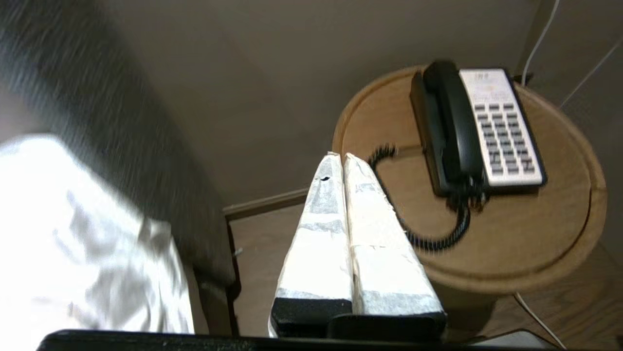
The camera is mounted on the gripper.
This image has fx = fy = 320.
Estimate how far from the lens the surface at x=263, y=263 is. Measure in m. Just the number. 1.017
Give the depth of the surface at x=171, y=209 relative to the camera. Measure in m. Just the number. 0.514
The surface at x=162, y=106 — depth (m)? Just the number. 0.586
Compute the depth of the surface at x=527, y=20 in camera coordinates. Measure in m. Just the number. 0.654
Guess how far the surface at x=320, y=55 is from the lens. Measure in m. Just the number. 0.589
